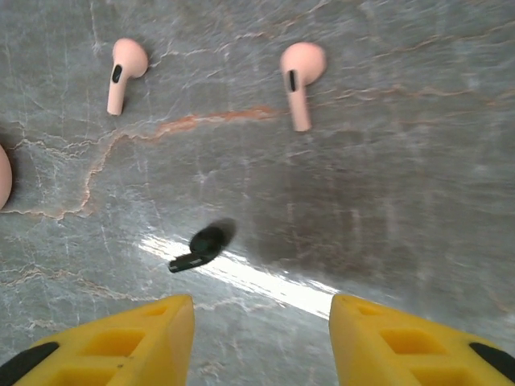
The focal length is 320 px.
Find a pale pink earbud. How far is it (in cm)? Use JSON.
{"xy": [302, 60], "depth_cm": 11.6}
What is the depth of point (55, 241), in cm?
16.1
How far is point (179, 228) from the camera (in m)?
0.145
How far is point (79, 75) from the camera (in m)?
0.148
